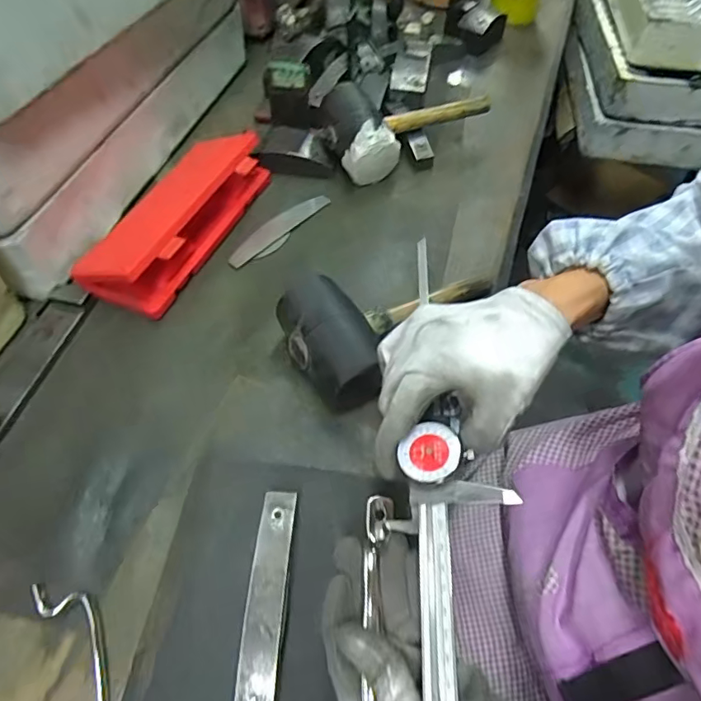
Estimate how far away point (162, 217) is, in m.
0.522
